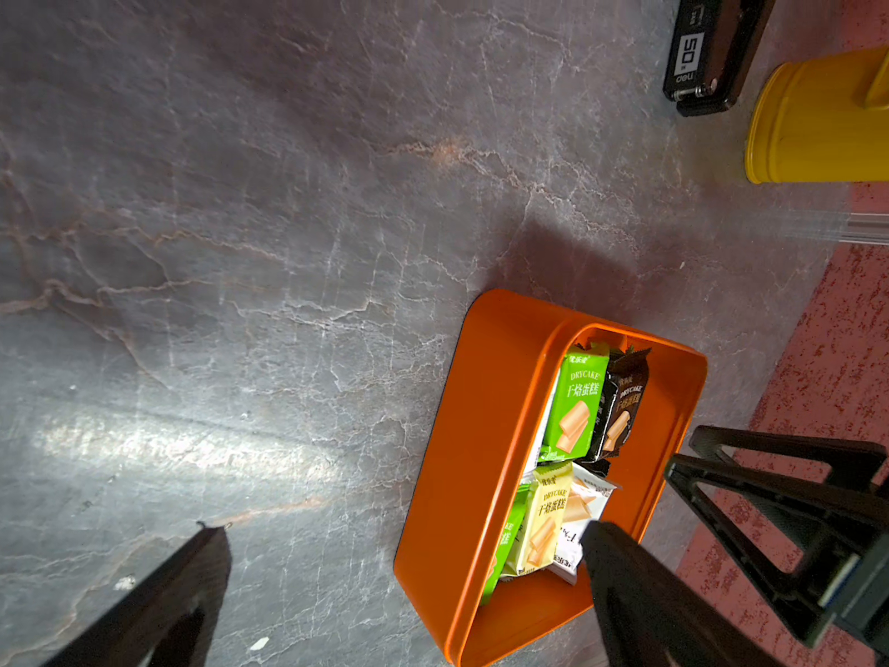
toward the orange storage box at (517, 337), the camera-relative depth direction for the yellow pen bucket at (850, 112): closer
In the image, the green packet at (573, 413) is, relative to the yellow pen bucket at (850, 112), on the left.
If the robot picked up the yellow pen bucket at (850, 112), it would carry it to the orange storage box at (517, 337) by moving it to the left in the frame.
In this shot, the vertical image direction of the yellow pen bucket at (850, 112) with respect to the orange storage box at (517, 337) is up.
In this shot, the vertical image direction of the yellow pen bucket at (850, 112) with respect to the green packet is up.
